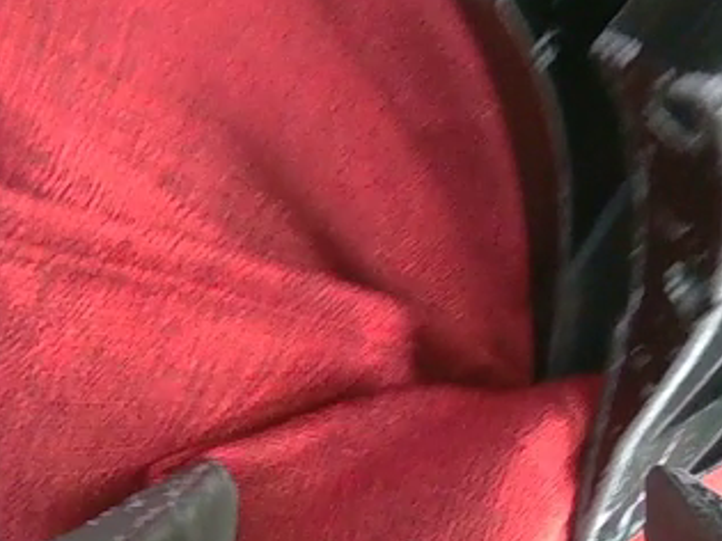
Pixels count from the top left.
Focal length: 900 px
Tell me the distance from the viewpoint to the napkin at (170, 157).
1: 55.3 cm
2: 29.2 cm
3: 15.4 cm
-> 3
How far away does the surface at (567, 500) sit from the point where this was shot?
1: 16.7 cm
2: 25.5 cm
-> 1
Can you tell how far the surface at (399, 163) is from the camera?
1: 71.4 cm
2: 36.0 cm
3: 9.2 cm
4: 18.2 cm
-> 4
